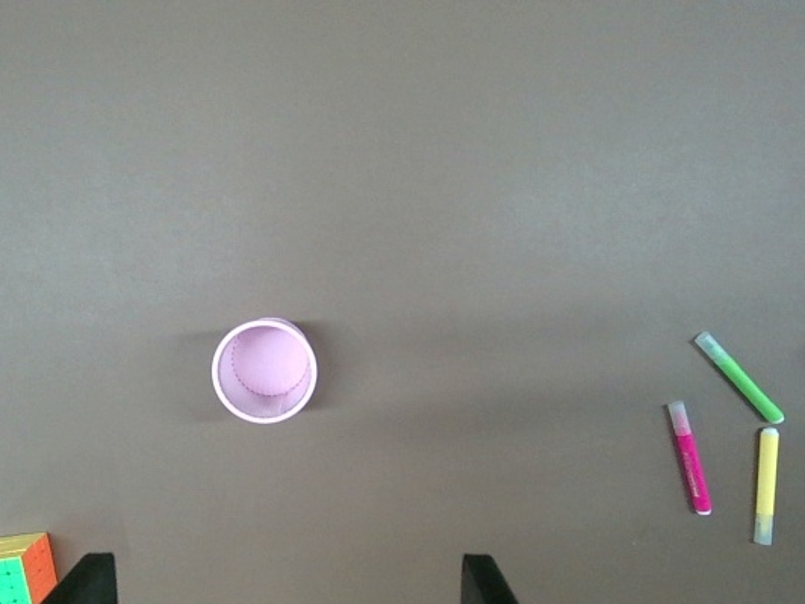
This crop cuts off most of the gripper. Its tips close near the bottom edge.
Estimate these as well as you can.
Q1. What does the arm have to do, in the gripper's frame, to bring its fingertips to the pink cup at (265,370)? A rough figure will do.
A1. Move 5 cm left, 2 cm up and 43 cm forward.

